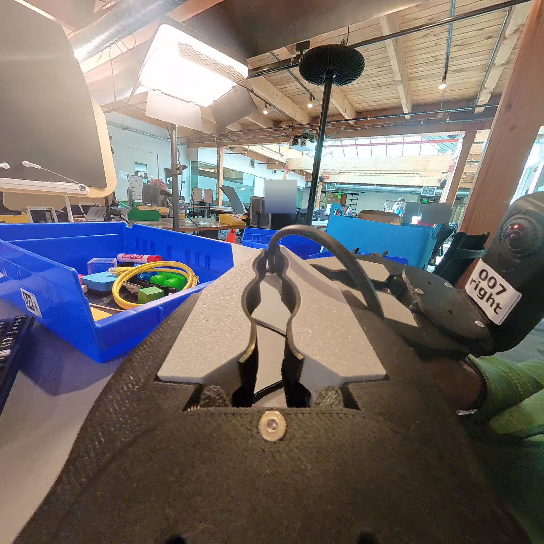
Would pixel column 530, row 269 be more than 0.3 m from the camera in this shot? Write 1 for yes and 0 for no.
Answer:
0
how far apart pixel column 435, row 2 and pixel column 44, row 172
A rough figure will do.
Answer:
4.3 m.
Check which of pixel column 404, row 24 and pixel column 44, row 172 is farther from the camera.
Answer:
Pixel column 404, row 24.
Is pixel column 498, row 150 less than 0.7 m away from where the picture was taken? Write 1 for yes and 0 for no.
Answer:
0
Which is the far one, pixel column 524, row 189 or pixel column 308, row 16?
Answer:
Pixel column 524, row 189.
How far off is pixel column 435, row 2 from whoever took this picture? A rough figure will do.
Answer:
2.6 m.
